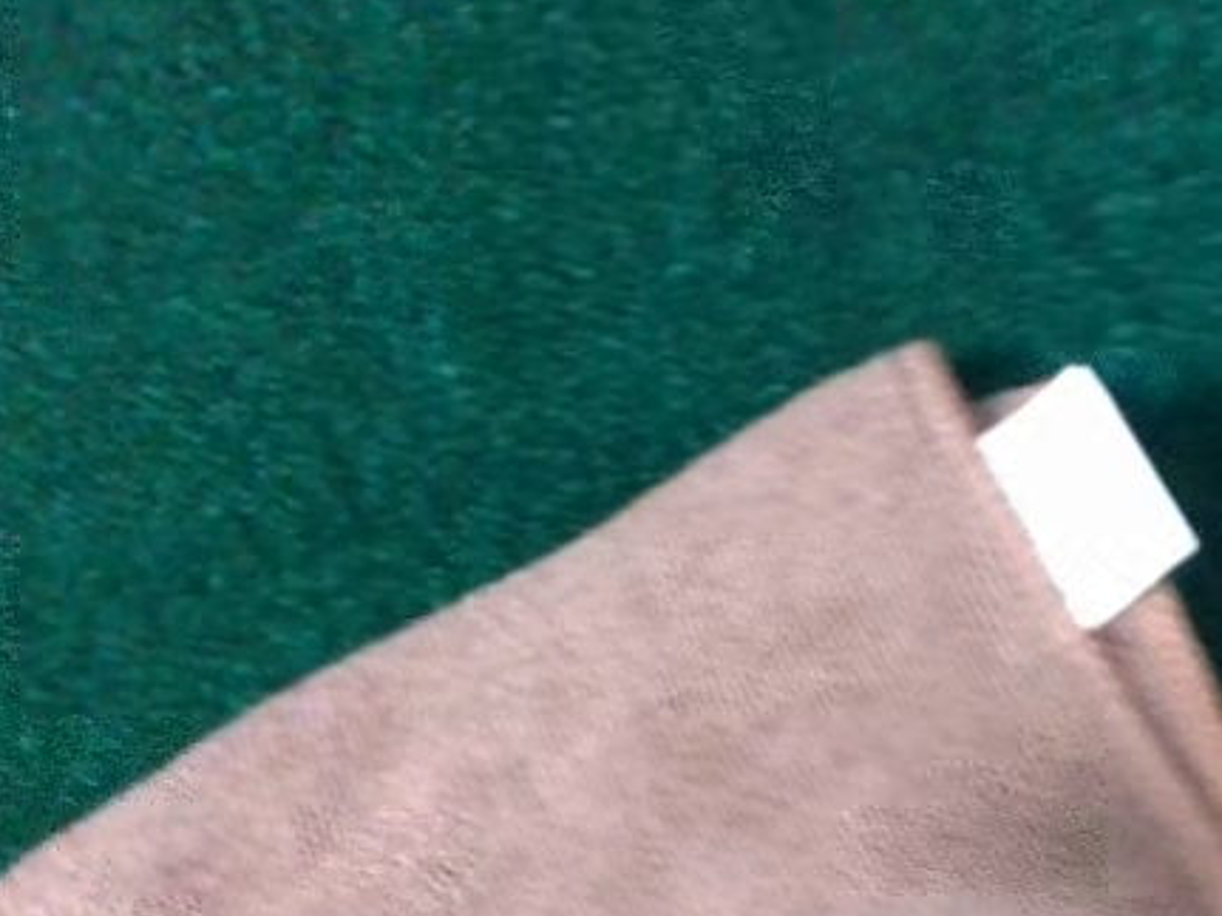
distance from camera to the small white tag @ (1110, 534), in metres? ~0.202 m
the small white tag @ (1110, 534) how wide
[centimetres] ~1.6 cm
